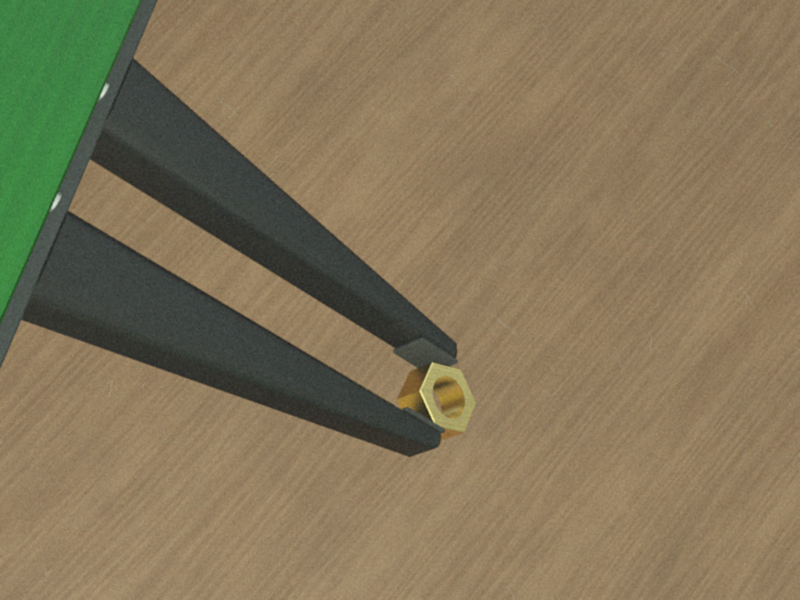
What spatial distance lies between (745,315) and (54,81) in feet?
1.180

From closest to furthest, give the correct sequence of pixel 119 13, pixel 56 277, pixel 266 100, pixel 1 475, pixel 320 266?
pixel 56 277 → pixel 119 13 → pixel 320 266 → pixel 1 475 → pixel 266 100

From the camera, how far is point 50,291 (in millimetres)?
268

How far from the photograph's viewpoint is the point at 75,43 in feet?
0.925

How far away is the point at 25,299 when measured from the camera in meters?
0.263

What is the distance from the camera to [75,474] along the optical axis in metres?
0.524

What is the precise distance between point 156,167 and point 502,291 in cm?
27.0

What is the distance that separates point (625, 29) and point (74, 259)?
38.4 cm

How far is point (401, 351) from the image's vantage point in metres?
0.351

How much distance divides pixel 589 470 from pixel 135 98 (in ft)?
0.965

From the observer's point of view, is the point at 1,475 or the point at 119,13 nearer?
the point at 119,13

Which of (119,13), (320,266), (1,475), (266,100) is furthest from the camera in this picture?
(266,100)

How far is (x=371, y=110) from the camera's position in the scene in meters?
0.576

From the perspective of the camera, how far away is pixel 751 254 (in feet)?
1.806

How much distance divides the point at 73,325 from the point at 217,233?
2.20 inches

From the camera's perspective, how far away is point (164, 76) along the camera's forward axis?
58.3 cm

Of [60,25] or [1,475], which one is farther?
[1,475]

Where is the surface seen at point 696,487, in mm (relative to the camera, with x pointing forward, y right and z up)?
(518, 128, -81)

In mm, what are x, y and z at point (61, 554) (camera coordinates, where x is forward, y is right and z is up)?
(513, -144, -109)

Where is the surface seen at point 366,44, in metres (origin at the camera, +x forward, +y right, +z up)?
(0.587, -0.016, 0.125)

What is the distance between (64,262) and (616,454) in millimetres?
313

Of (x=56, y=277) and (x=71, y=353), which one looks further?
(x=71, y=353)

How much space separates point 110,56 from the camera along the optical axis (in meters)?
0.288
